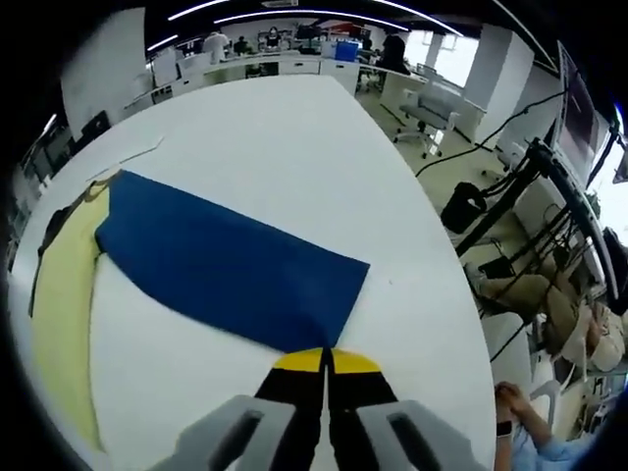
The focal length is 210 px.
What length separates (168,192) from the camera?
0.20 metres

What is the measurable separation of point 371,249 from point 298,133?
23.5 centimetres

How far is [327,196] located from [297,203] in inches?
1.30

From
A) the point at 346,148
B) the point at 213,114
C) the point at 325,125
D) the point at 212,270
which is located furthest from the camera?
the point at 213,114

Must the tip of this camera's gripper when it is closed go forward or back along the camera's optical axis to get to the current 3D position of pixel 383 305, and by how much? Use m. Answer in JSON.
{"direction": "forward", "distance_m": 0.028}

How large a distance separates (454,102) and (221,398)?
2757 millimetres

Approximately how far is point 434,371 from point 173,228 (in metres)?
0.28

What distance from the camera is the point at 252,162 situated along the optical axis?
0.24 metres

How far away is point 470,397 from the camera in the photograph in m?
0.11

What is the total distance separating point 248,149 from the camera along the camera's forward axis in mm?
261

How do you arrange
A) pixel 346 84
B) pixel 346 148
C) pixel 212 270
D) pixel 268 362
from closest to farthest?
pixel 268 362 < pixel 212 270 < pixel 346 148 < pixel 346 84

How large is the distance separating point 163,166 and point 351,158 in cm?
30.1

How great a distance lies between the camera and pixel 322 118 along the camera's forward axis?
0.34 meters

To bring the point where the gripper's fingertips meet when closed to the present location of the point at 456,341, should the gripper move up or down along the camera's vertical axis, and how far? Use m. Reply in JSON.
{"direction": "down", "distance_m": 0.022}

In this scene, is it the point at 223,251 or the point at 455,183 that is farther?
the point at 455,183

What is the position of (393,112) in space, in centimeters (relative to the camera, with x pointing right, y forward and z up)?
(101.0, 232.3, 201.0)

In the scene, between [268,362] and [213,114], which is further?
[213,114]

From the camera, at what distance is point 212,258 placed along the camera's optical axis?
160mm

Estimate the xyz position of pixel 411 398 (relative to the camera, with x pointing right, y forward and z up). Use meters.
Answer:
(0.066, 0.115, -0.108)

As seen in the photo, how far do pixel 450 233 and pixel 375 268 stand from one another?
135.8 centimetres

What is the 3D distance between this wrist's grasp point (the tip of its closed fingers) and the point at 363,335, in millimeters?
24

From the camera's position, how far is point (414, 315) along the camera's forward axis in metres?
0.15

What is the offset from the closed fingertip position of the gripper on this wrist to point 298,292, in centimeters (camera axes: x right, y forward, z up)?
(-2.9, 2.5, 2.5)

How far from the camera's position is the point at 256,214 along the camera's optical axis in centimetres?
19.5

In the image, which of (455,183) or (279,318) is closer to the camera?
(279,318)

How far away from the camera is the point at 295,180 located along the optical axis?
227mm

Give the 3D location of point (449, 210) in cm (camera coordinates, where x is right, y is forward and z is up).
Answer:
(85.6, 118.7, 28.8)
